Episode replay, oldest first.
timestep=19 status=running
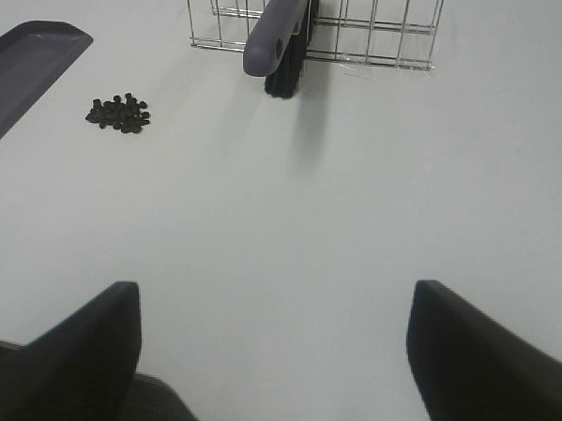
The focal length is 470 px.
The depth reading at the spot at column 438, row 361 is 10.6 cm.
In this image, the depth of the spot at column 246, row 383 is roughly 34.3 cm.
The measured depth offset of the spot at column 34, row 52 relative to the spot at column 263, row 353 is 23.6 cm.
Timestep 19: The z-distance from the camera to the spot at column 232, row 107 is 52.5 cm.
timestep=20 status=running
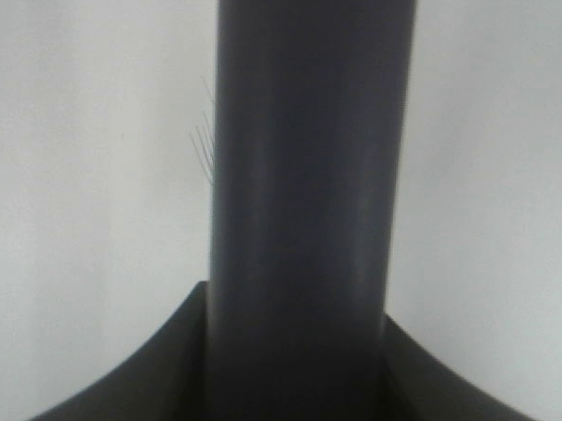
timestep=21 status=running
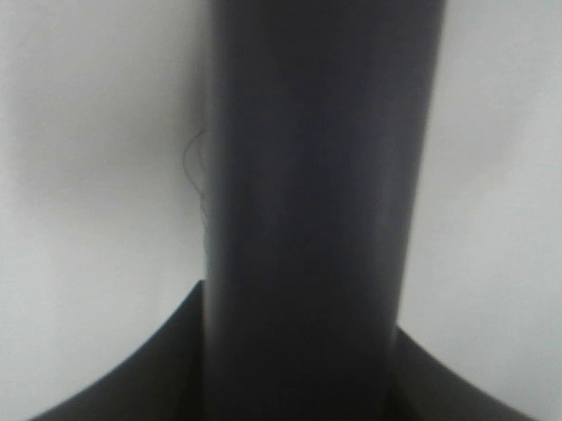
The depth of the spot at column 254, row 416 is 8.5 cm.
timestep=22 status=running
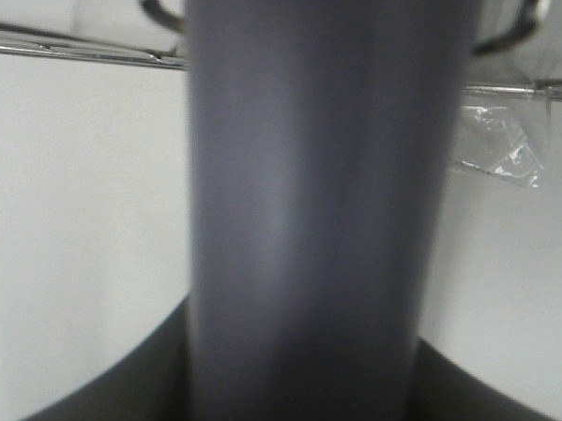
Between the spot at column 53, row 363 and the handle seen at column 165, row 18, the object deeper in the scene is the spot at column 53, row 363.
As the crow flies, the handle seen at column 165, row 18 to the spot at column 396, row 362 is 12.3 cm.
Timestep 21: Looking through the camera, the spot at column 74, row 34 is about 12.6 cm away.
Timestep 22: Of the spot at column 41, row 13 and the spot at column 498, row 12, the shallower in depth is the spot at column 498, row 12.
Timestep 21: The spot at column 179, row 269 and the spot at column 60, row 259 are 4.0 cm apart.
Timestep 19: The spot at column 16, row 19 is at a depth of 63.8 cm.
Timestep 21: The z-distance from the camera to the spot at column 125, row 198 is 15.3 cm.
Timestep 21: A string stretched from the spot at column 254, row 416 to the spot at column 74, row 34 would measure 10.6 cm.
